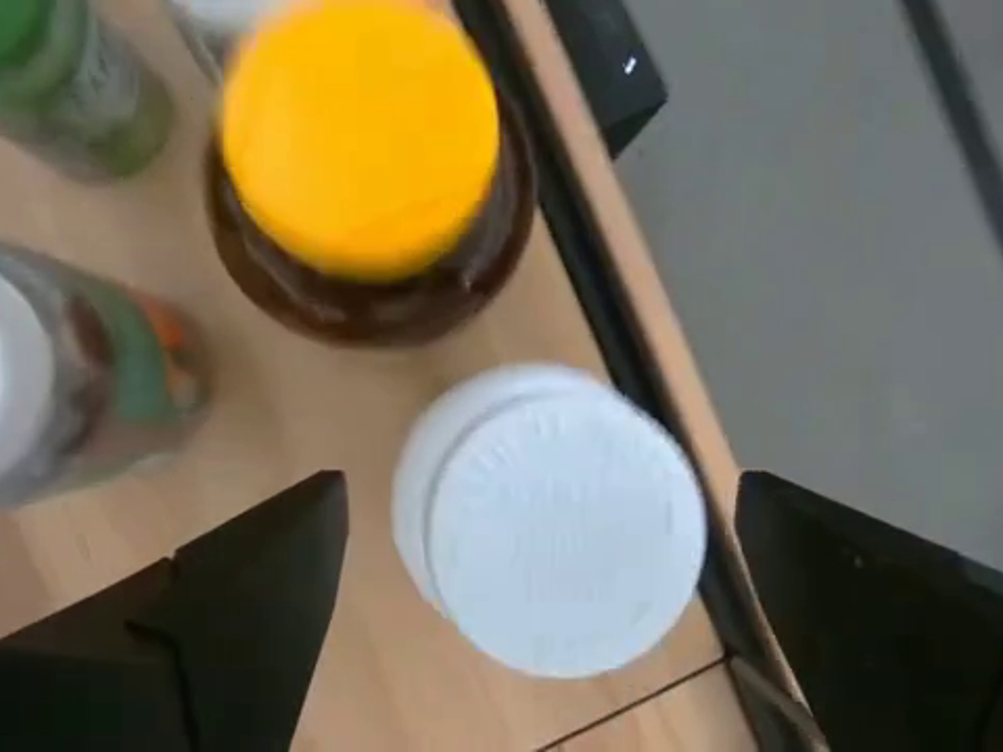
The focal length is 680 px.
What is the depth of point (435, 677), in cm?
24.8
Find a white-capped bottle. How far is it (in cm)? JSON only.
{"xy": [550, 521], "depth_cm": 12.1}
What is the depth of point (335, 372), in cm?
24.6
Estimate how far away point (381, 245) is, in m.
0.114
